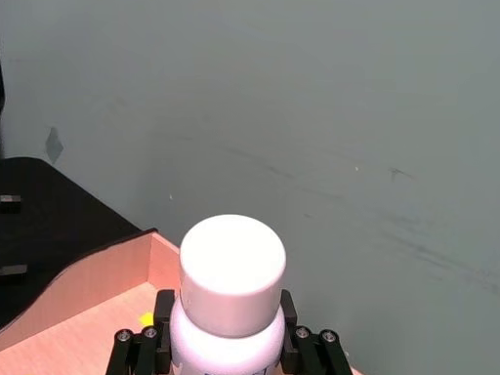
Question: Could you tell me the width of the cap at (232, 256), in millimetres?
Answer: It's about 31 millimetres across.

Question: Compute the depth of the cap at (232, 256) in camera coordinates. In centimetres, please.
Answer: About 12.2 centimetres from the camera.

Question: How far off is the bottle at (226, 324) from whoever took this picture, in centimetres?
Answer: Approximately 11.8 centimetres.

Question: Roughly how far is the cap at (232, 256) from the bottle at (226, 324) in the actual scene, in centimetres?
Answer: Roughly 2.1 centimetres in a straight line.

